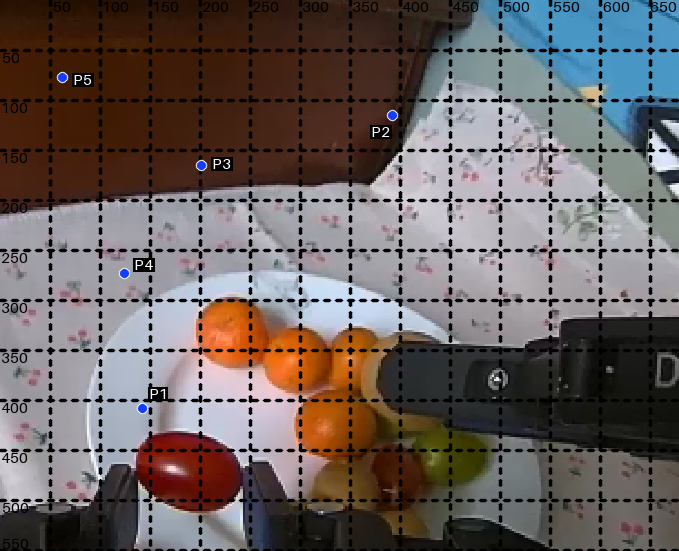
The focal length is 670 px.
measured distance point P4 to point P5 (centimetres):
10.9
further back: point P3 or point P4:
point P3
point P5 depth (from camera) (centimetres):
31.2
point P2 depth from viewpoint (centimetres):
47.8
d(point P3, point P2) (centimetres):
15.2
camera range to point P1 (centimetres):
25.7
